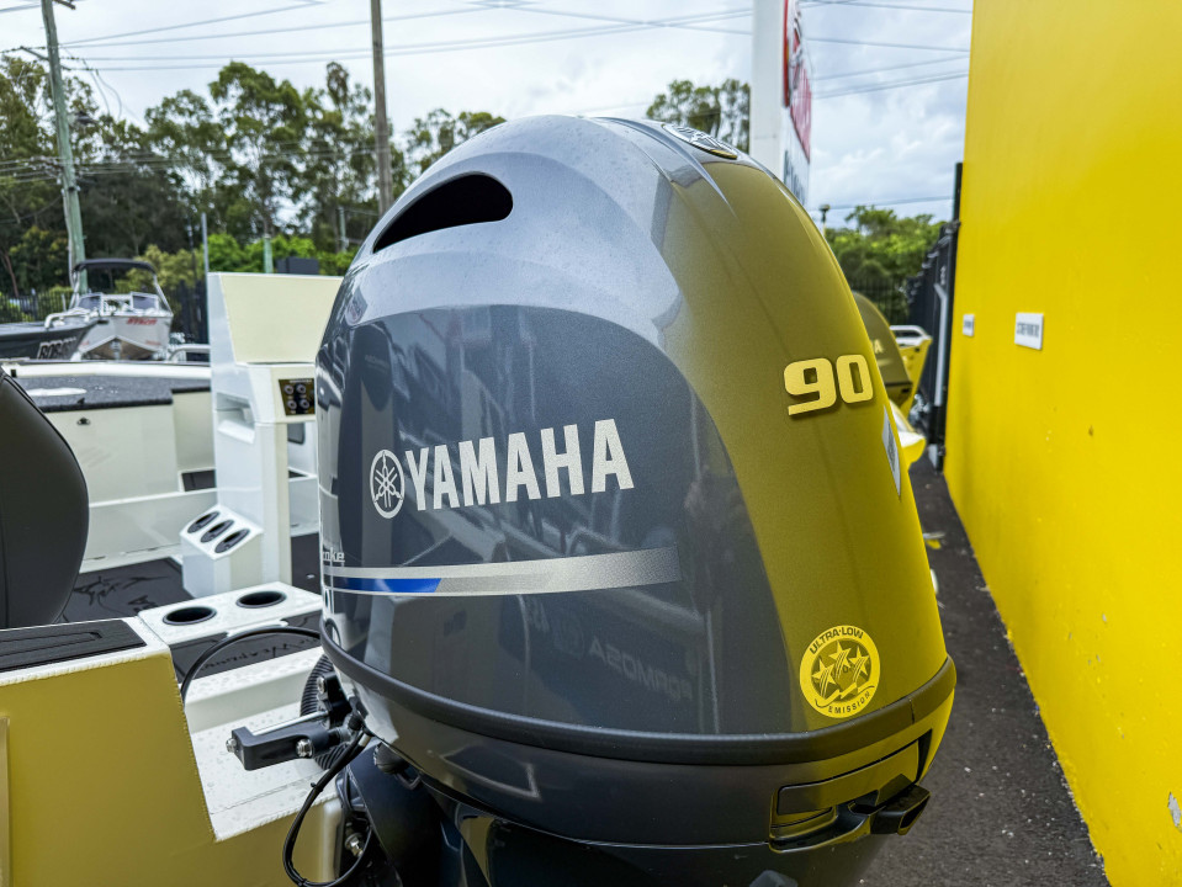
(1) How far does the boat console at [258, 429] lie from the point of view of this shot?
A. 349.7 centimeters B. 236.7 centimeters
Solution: A
